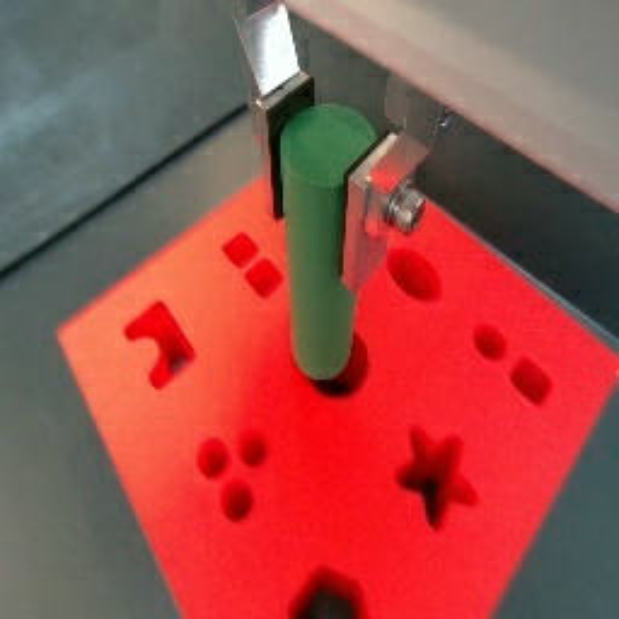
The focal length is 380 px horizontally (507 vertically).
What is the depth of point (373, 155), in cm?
11.1
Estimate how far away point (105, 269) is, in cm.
31.0
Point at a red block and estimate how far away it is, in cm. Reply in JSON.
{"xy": [419, 479], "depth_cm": 20.7}
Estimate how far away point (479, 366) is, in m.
0.204
